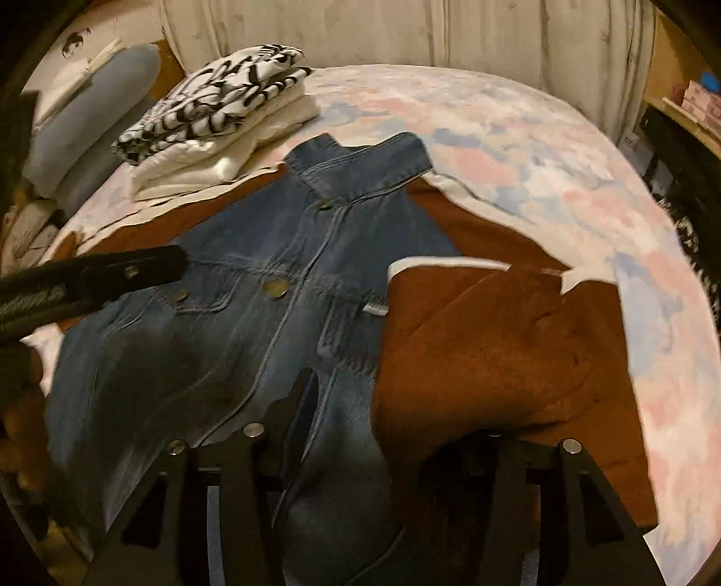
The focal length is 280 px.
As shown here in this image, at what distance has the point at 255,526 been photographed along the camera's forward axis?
41 mm

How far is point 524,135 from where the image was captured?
0.40 meters

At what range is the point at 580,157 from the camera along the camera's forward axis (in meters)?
0.37

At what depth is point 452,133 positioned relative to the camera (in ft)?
1.27

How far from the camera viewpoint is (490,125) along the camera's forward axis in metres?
0.41

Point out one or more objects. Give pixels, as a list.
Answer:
- jacket [253, 316]
- brown blanket [487, 352]
- grey pillow [86, 113]

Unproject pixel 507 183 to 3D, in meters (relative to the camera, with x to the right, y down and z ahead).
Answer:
(0.183, -0.159, 0.316)

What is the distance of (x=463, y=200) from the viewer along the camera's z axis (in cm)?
28.6

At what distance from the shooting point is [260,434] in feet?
0.24

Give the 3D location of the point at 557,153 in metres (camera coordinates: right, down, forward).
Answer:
(0.347, -0.275, 0.371)

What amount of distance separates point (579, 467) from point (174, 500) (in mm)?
107

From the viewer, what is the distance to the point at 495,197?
0.30 meters
